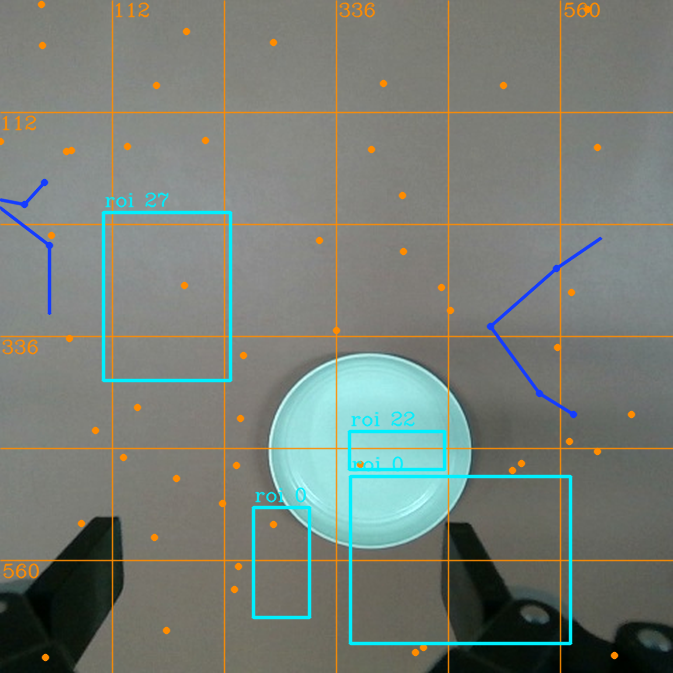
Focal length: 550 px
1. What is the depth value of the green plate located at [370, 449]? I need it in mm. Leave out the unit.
557
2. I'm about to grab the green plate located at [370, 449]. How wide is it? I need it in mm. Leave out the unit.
200
